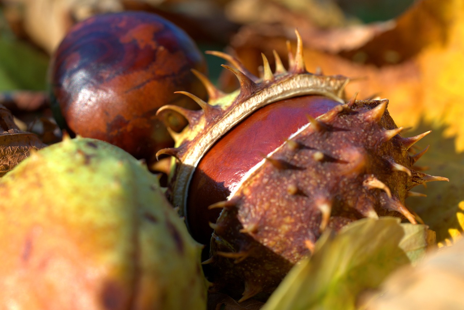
Depth reading at point (112, 255) (inches)?
3.6 inches
Of the two, the horse chestnut at (123, 78) and the spiky chestnut husk at (289, 172), which is closest to the camera?
The spiky chestnut husk
Depth of point (133, 38) from the viewer (inches)?
5.3 inches
Find the distance between point (445, 211) and the camera. (in inches)
5.3 inches
Along the viewing direction, how far away is point (147, 89) (inches)?
5.2 inches
Q: distance between the spiky chestnut husk at (289, 172) and the horse chestnut at (123, 78) (inches)?
1.7 inches
Estimate the true distance between point (147, 89) and point (133, 38). (in inches)
0.4 inches
